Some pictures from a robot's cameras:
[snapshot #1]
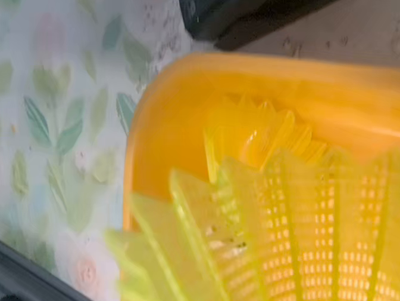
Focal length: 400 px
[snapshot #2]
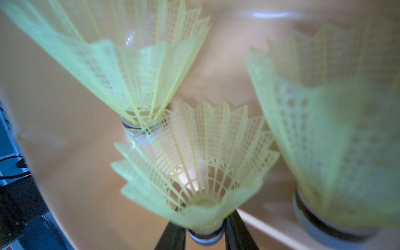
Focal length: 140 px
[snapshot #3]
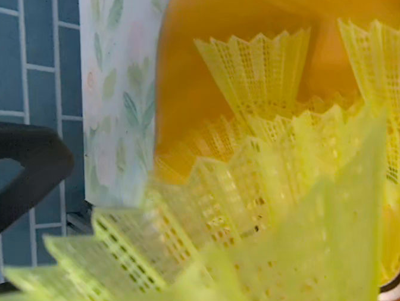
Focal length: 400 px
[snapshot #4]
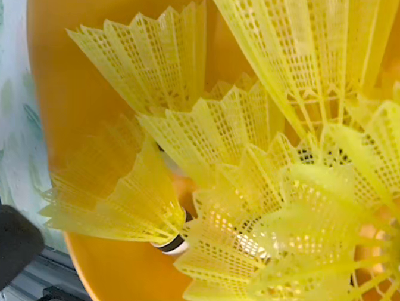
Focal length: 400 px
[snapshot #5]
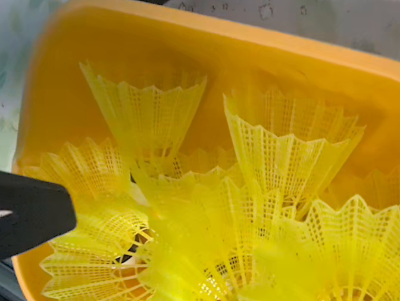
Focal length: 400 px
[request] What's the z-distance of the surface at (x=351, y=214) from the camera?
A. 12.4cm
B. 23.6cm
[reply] A
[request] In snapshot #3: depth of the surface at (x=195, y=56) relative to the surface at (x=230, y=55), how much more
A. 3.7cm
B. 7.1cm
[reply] A
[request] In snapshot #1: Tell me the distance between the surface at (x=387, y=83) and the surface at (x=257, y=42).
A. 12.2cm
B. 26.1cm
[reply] A
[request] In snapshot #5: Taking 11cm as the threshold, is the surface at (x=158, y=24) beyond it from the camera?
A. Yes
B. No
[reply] A
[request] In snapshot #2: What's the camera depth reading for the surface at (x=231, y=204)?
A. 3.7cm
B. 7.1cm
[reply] B
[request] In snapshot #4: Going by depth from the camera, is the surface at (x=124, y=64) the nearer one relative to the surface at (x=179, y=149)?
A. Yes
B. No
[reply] B
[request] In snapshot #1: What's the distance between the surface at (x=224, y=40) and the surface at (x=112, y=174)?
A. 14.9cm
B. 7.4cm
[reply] A
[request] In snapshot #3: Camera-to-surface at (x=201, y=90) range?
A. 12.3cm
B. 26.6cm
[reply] B
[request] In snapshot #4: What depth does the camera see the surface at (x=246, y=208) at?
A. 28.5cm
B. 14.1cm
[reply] B
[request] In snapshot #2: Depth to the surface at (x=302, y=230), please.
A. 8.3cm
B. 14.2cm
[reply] A
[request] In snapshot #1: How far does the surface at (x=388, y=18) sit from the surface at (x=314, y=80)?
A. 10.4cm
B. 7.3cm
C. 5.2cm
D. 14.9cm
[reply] B
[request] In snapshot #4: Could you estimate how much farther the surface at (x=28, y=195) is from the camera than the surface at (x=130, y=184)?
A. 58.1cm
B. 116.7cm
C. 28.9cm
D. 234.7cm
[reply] C
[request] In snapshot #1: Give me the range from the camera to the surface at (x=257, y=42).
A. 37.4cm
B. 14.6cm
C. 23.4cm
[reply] C
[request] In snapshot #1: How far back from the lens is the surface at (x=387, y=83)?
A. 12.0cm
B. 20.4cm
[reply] A
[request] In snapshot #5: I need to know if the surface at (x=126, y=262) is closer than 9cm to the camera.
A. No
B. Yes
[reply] A
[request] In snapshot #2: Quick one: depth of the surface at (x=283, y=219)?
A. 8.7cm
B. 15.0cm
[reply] A
